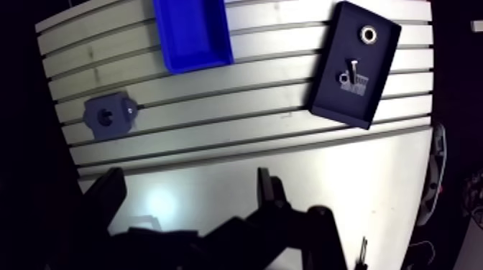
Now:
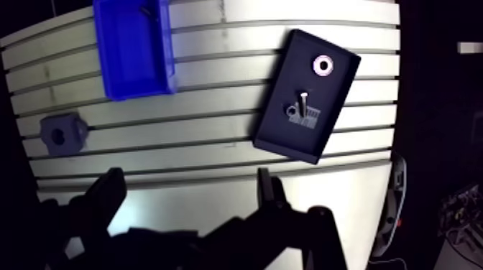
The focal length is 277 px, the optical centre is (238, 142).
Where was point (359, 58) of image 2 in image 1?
[400, 27]
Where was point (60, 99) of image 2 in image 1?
[106, 79]
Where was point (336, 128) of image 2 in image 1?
[383, 95]
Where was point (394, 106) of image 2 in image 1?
[431, 73]
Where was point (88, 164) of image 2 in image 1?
[135, 145]
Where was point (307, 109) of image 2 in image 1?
[357, 77]
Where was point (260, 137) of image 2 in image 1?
[317, 104]
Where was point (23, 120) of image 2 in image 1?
[62, 105]
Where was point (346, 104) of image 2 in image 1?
[391, 71]
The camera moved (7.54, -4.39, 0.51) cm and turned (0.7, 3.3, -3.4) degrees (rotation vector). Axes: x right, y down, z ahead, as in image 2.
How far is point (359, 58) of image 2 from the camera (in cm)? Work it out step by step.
Same point in image 1: (400, 27)
Lens distortion: too large to triangulate
Depth ≈ 41.8 cm
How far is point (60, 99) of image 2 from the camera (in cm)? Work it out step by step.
Same point in image 1: (106, 79)
Lens distortion: too large to triangulate
Depth ≈ 44.4 cm
